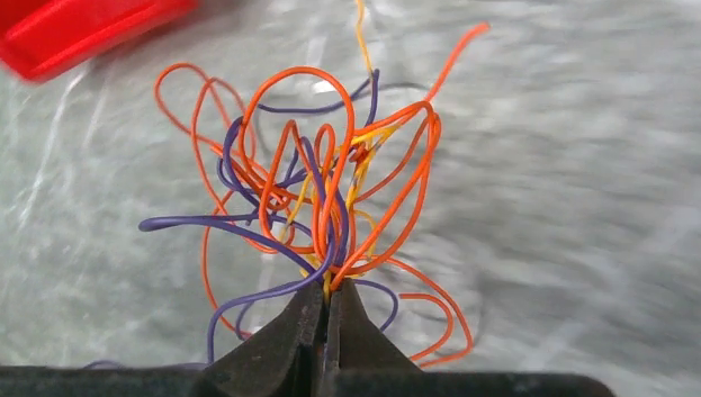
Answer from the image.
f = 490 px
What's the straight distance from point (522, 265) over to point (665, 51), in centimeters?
8.6 centimeters
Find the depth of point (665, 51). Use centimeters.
16.2 centimeters
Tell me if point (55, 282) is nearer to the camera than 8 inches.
no
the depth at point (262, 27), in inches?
9.0 inches
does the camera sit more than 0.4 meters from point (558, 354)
no
